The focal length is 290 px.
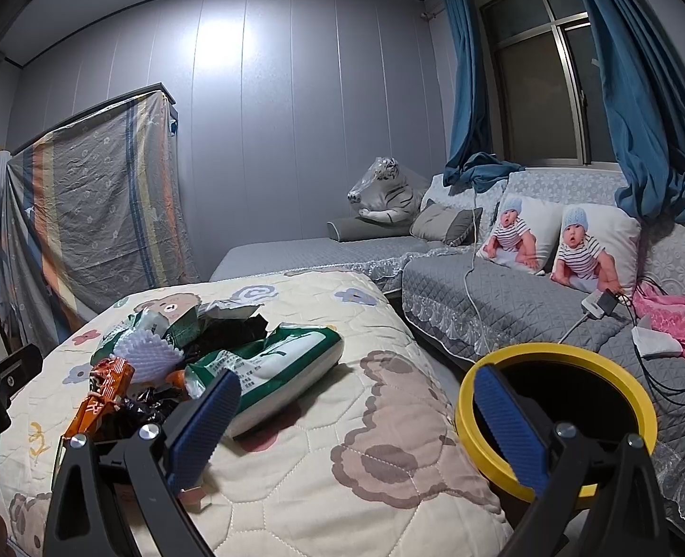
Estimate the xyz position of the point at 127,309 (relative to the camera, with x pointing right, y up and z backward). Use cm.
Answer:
(-56.1, -7.4, -59.9)

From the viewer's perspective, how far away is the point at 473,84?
1.535m

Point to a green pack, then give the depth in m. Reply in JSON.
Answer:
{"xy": [281, 359], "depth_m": 0.261}

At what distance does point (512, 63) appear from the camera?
1501 mm

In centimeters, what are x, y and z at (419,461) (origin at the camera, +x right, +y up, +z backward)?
(5.8, -14.1, -18.6)

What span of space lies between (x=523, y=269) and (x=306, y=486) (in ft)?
4.027

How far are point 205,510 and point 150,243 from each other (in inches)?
66.97

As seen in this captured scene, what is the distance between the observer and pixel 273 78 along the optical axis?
1847 millimetres

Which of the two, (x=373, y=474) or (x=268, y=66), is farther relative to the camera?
(x=268, y=66)

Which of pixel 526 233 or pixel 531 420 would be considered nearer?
pixel 531 420

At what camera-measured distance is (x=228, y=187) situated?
1.987 metres

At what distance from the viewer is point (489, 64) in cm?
164.0

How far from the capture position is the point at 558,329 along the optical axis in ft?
1.930

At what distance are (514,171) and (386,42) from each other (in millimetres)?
1672

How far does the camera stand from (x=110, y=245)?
1345 mm

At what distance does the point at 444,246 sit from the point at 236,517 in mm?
1644

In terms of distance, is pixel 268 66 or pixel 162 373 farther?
pixel 268 66

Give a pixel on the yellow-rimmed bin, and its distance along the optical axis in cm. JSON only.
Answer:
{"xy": [555, 411], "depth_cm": 32.0}

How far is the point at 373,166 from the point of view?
199.7 cm

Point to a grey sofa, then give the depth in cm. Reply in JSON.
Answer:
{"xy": [522, 297], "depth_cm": 78.4}
